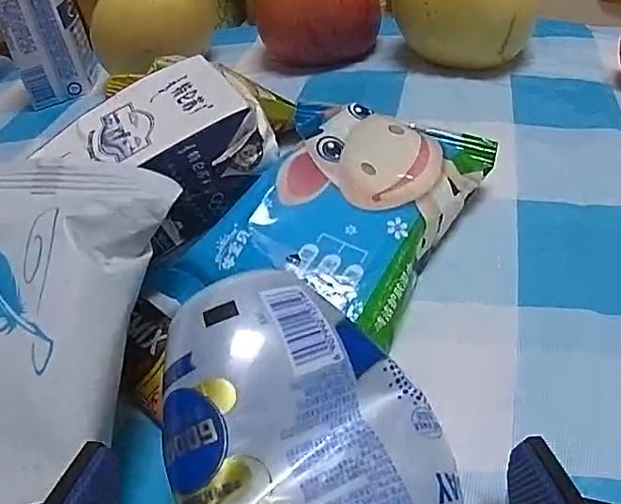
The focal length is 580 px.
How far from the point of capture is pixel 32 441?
120 millimetres

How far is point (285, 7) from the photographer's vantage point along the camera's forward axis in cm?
29.9

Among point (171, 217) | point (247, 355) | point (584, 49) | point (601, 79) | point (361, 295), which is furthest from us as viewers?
point (584, 49)

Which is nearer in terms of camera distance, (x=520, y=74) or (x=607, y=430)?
(x=607, y=430)

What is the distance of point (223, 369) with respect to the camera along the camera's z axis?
121 mm

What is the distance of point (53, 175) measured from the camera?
15.3 centimetres

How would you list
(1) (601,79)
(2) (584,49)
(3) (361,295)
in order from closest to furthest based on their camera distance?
1. (3) (361,295)
2. (1) (601,79)
3. (2) (584,49)

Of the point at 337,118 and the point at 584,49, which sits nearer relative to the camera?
the point at 337,118

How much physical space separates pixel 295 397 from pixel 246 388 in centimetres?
1.1

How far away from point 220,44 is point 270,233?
26.1cm

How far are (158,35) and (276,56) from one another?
7.3 centimetres

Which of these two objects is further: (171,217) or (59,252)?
(171,217)

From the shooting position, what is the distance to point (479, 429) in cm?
14.3

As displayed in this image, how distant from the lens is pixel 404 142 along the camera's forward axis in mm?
193

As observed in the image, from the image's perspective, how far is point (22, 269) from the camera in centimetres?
13.2

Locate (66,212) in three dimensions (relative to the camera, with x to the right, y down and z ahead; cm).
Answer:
(-6.3, -1.1, 14.0)

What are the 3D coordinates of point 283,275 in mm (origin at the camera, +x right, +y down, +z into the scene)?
(-7, 6, 139)

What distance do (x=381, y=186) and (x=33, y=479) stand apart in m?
0.13

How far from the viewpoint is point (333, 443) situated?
4.57 inches

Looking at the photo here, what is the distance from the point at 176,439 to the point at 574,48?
1.025ft

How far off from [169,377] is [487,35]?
0.23 meters

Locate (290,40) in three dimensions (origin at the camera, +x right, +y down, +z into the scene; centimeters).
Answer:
(-1.1, -11.8, 30.8)

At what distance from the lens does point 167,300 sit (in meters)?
0.17
